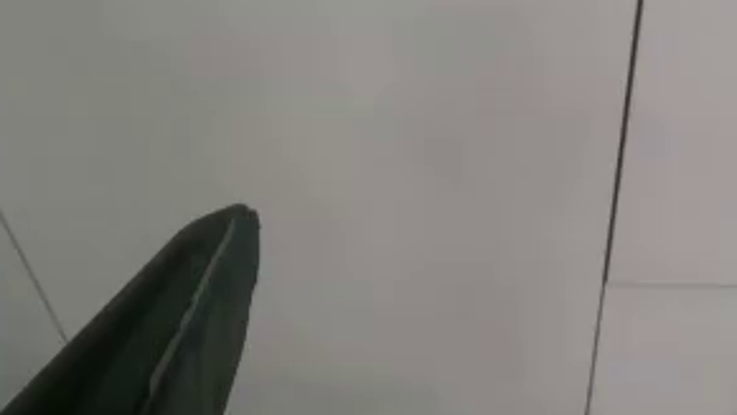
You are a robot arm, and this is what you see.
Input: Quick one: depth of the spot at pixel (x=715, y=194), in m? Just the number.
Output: 0.526
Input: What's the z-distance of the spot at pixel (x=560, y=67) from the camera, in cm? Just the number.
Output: 47.6
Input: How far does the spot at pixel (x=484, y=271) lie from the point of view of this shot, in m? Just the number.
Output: 0.615
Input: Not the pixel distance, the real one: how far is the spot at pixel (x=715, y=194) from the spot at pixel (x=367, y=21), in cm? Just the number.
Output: 25.3
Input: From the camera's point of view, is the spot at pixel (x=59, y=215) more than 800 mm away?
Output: Nope
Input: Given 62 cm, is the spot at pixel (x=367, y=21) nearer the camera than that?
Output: Yep
